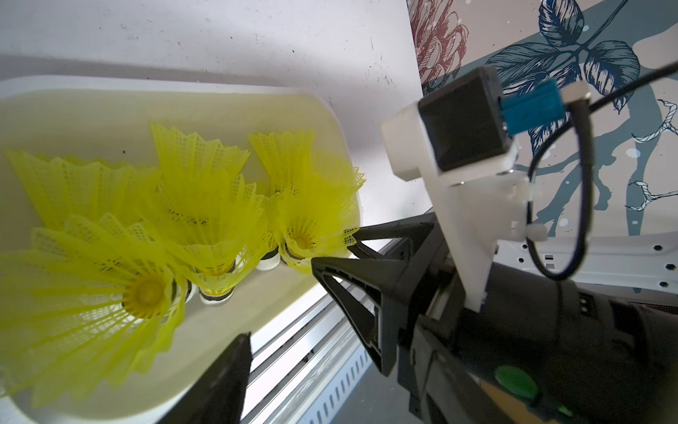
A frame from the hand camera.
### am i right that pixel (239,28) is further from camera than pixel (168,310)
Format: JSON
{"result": true}

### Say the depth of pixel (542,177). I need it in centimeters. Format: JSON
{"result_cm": 56.9}

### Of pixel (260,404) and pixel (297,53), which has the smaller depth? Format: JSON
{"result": "pixel (260,404)"}

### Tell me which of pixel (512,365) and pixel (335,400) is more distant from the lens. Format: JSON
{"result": "pixel (335,400)"}

